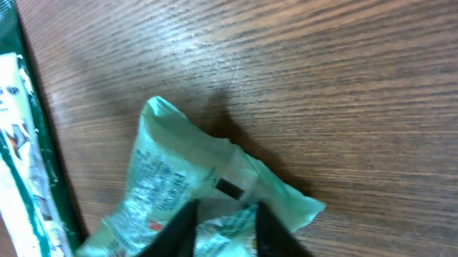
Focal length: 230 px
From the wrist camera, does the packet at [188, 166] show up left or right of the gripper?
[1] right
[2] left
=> 2
